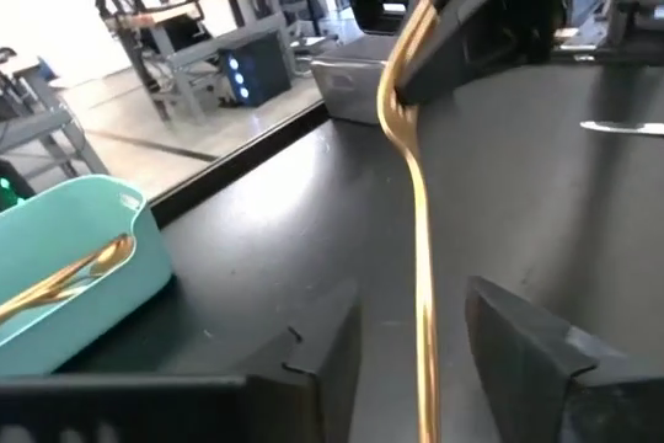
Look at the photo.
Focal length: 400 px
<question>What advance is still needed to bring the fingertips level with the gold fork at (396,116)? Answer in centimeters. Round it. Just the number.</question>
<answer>7</answer>
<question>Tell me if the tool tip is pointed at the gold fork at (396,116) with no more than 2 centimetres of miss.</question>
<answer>no</answer>
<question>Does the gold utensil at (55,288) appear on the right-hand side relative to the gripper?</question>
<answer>no</answer>
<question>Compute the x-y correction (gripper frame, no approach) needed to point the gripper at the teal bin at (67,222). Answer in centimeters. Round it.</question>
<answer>left: 32, down: 7</answer>
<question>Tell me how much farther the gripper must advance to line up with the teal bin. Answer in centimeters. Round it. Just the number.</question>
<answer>27</answer>
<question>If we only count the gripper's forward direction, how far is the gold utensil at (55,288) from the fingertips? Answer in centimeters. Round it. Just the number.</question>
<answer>20</answer>
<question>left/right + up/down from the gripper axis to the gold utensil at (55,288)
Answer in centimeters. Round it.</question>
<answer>left: 28, down: 11</answer>
